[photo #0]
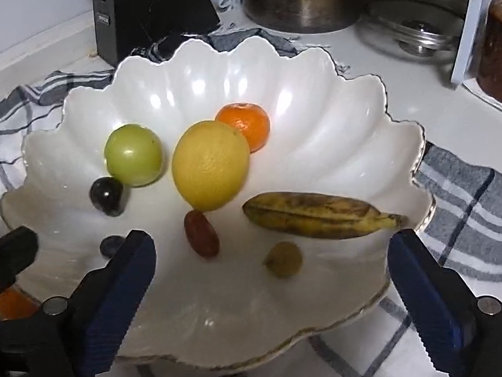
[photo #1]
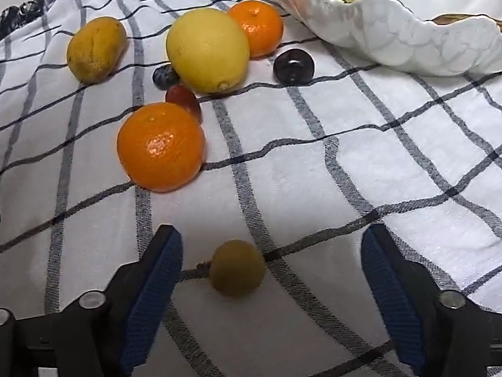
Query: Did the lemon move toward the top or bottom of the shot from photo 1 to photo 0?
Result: Bottom
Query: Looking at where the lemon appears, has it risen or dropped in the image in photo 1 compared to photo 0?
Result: Risen
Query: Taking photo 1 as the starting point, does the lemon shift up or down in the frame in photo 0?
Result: Down
